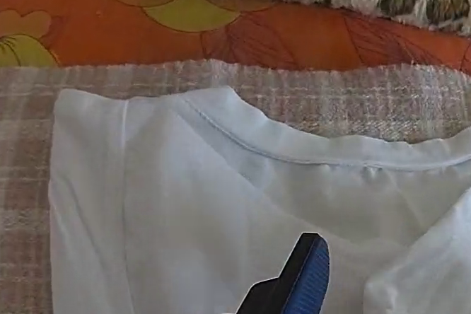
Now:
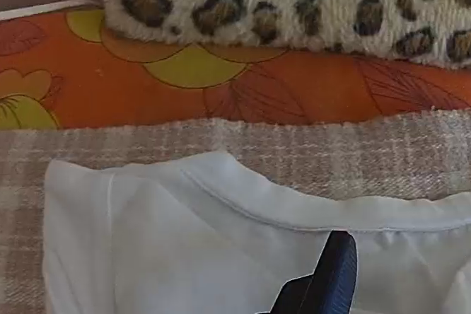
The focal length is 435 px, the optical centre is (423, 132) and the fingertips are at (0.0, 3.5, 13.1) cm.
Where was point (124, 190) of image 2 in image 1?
[139, 114]
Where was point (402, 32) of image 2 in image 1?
out of view
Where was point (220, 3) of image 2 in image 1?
out of view
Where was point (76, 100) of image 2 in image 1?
[76, 40]
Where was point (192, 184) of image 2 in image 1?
[197, 115]
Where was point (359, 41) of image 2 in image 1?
out of view
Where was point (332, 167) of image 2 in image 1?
[320, 109]
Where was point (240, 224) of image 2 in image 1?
[239, 154]
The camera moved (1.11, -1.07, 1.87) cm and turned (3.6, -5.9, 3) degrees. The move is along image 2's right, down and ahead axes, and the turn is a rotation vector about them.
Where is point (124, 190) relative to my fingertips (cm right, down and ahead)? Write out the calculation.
Same point in image 1: (139, 114)
Lens distortion: too large to triangulate
Depth by eye ≈ 10.6 cm
Right of the camera ≈ -8.8 cm
Down from the camera ≈ 1.7 cm
From the fingertips = (right, down, depth) - fingertips = (-8.8, 1.7, 10.6) - (0.0, 3.5, 13.1) = (-8.8, -1.8, -2.5) cm
Between the fingers? no
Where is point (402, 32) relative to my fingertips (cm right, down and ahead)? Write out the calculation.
Same point in image 1: out of view, so can't triangulate
Depth by eye ≈ 20.8 cm
Right of the camera = (x - centre x) × depth / focal length = (402 - 423) × 20.8 / 435 = -1.0 cm
Down from the camera = (y - centre y) × depth / focal length = (32 - 132) × 20.8 / 435 = -4.8 cm
From the fingertips = (right, down, depth) - fingertips = (-1.0, -4.8, 20.8) - (0.0, 3.5, 13.1) = (-1.0, -8.3, 7.7) cm
Between the fingers? no
